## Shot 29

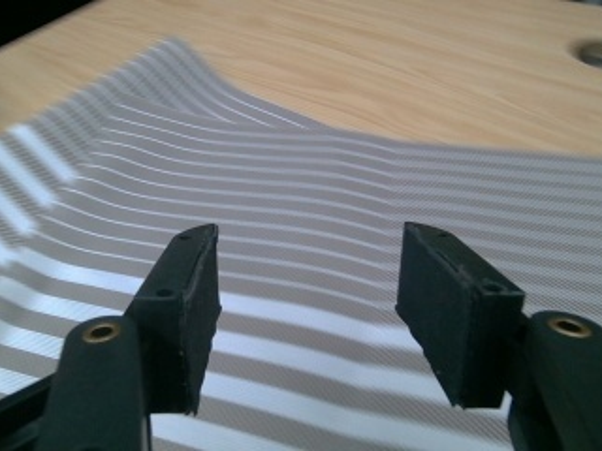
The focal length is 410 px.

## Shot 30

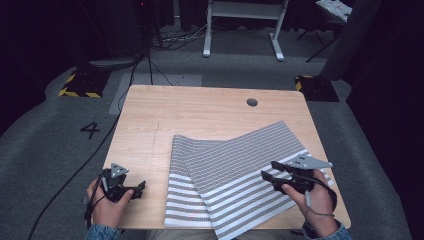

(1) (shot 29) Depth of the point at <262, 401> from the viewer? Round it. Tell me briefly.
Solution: Looks like 0.20 m.
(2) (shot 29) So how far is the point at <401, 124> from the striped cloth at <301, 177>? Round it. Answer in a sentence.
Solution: I'd say 0.09 m.
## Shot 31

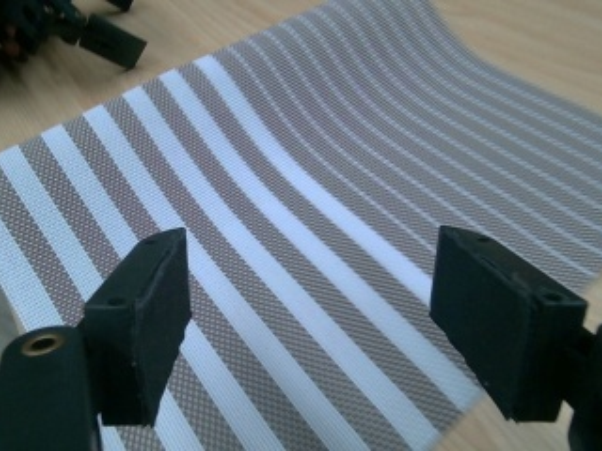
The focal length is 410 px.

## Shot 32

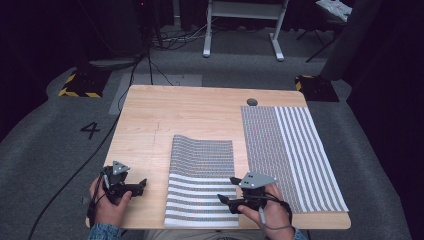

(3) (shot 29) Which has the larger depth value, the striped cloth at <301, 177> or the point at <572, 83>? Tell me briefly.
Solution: The point at <572, 83>, by depth.
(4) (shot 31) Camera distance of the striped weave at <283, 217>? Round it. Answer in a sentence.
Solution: That's 0.20 m.
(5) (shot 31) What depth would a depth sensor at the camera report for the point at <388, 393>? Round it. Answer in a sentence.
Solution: That's 0.15 m.
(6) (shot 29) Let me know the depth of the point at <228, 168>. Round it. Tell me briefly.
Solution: 0.30 m.
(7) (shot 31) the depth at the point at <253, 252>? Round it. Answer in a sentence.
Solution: I'd say 0.19 m.
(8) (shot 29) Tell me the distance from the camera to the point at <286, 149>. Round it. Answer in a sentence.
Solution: The camera is 0.31 m from the point at <286, 149>.
